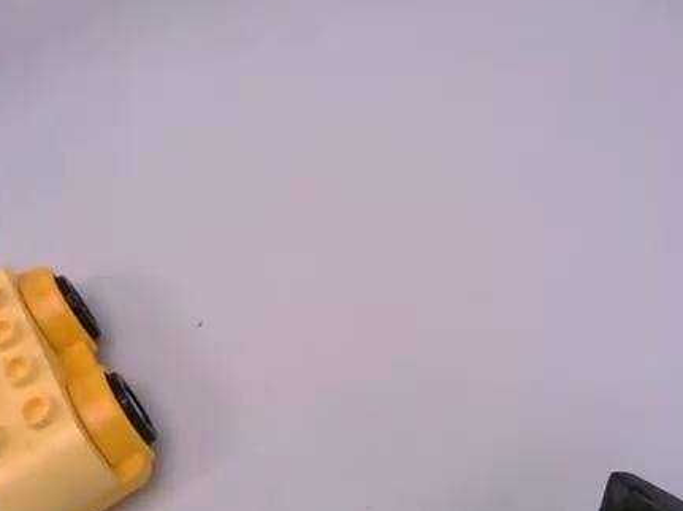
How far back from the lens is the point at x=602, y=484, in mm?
The depth is 191mm.

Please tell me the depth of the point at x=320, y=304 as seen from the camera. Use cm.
Depth: 23.2cm.

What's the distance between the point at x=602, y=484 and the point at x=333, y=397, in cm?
Approximately 8.7cm.

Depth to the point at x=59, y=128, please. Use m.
About 0.296m.

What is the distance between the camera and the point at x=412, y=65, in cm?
Depth: 30.6cm.

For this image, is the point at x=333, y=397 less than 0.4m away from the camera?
yes

